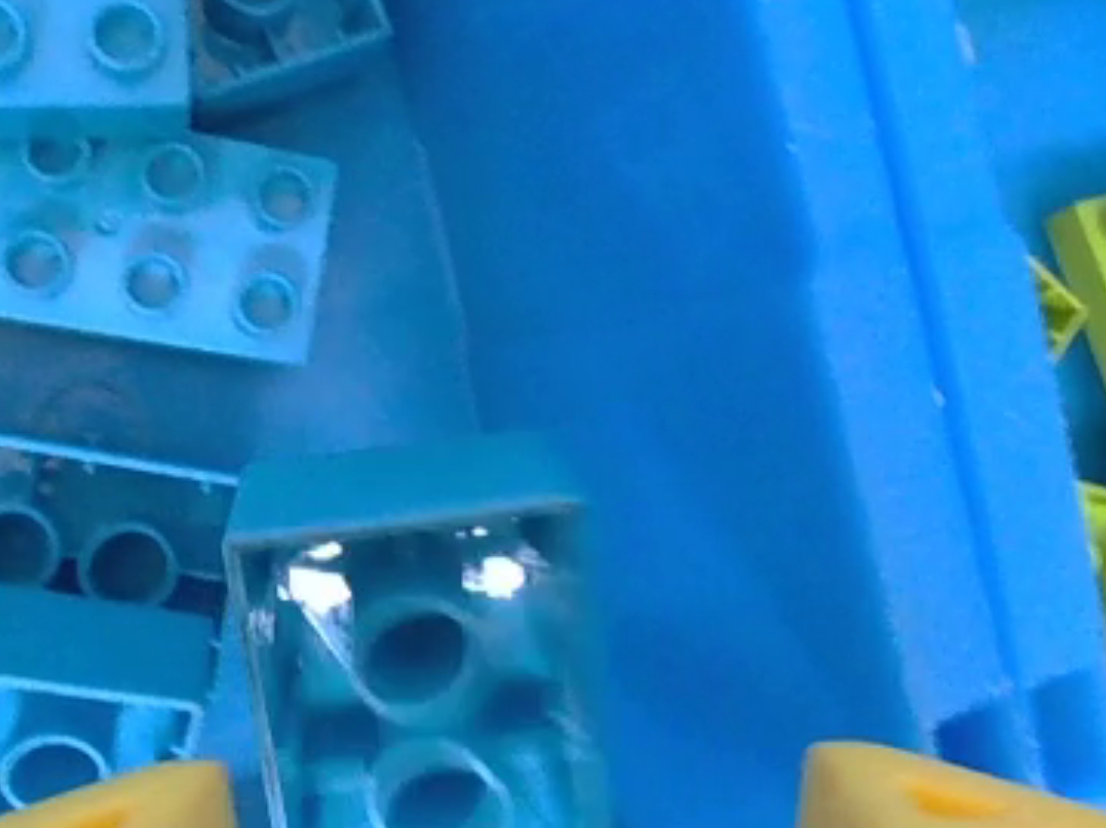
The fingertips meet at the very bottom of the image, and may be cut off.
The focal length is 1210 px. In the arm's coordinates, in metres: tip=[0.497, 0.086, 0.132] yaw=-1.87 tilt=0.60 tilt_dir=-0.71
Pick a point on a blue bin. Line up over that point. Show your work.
Blue bin: at (694, 207)
Spot straight below the gripper: (471, 765)
Offset right in the picture ≈ 0.025 m
Offset up in the picture ≈ 0.053 m
Picture right, in the arm's axes = (cos(yaw), sin(yaw)) = (cos(-1.87), sin(-1.87)) = (-0.295, -0.956)
Picture up, in the arm's axes = (-sin(yaw), cos(yaw)) = (0.956, -0.295)
Move = offset right × picture right + offset up × picture up = 0.025 × (-0.295, -0.956) + 0.053 × (0.956, -0.295) = (0.043, -0.040) m
Target = tip + move = (0.497, 0.086) + (0.043, -0.040) = (0.540, 0.046) m
Distance to move = √(0.043² + (-0.040)²) = 0.059 m
Lined up to begin with (within 0.02 m)? 0.059 ≥ 0.02, so no
